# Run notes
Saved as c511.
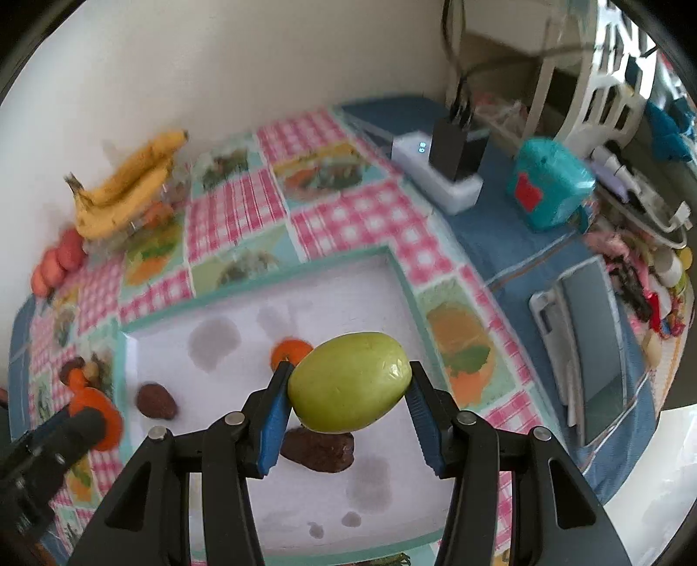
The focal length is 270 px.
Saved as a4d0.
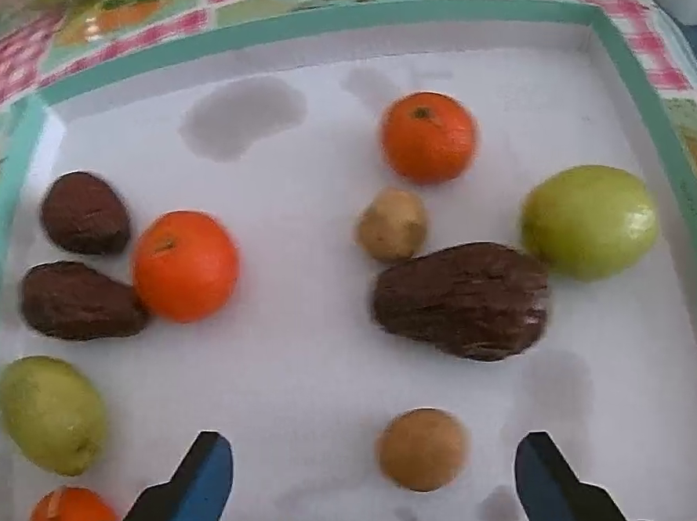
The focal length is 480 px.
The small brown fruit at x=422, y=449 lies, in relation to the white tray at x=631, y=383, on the left side of it in the image.
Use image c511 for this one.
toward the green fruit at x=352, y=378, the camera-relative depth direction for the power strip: closer
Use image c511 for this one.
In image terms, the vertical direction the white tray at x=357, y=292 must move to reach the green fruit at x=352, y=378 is down.
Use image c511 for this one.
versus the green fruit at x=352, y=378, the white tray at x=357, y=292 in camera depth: farther
